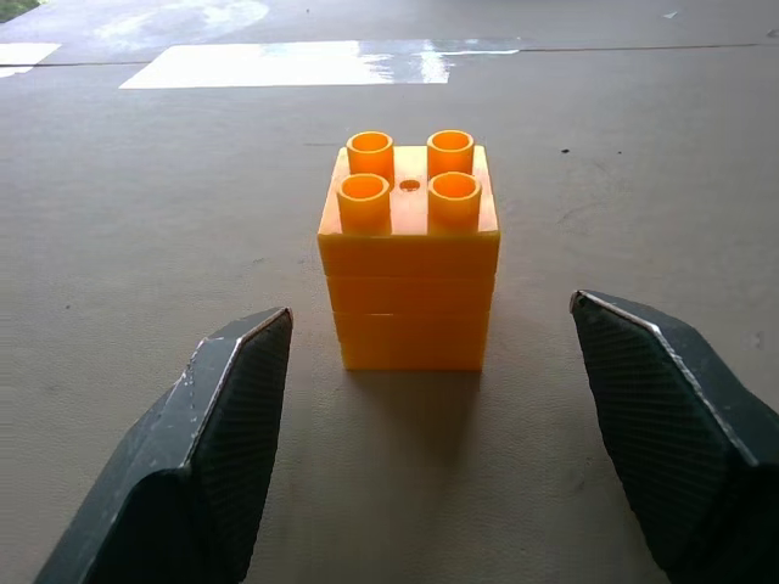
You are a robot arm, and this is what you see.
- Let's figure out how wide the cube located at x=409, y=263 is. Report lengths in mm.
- about 35 millimetres
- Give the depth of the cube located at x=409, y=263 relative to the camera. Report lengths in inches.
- about 3.7 inches
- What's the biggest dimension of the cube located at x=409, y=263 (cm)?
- about 5.4 centimetres
